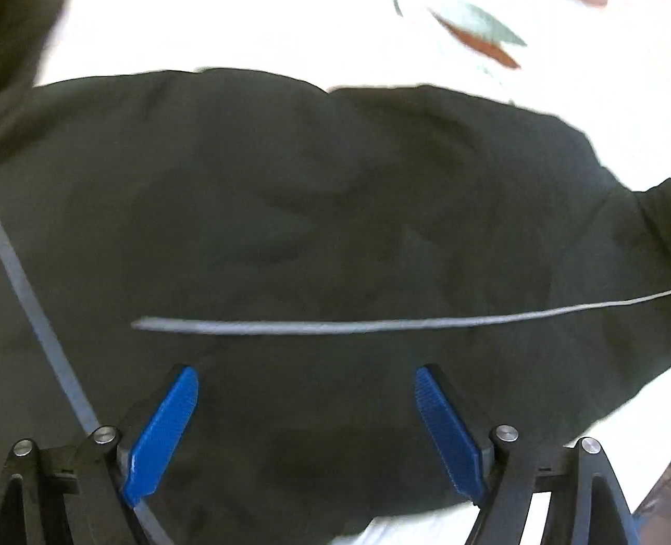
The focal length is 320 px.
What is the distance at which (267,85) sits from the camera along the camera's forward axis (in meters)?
0.168

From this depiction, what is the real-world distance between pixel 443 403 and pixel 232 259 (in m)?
0.115

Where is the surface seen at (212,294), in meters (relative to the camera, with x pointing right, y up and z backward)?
(-0.060, -0.011, -0.148)

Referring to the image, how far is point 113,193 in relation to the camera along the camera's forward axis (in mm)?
140

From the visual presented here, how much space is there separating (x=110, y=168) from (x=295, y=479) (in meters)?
0.197

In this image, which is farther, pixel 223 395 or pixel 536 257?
pixel 536 257

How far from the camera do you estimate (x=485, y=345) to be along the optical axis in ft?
0.608

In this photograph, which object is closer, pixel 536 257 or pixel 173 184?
pixel 173 184

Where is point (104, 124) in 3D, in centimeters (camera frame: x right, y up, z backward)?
(-13.7, 9.2, -14.2)

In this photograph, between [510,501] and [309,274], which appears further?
[309,274]

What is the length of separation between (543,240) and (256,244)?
206 millimetres

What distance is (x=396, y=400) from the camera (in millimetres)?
162

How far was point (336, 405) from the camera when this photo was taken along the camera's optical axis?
0.501 ft

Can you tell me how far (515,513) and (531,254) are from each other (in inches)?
7.92

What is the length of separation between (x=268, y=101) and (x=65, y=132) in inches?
5.34

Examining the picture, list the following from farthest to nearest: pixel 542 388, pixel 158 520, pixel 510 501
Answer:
pixel 542 388 > pixel 158 520 > pixel 510 501

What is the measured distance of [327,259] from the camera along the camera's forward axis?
16.7 centimetres

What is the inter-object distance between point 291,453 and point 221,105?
0.193m

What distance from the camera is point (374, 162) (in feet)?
0.603

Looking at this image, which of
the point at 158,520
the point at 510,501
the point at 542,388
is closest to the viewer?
the point at 510,501

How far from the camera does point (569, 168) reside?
23.8 cm

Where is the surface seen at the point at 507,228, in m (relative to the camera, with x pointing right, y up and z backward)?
(0.121, 0.031, -0.202)

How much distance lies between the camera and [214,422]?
137 mm
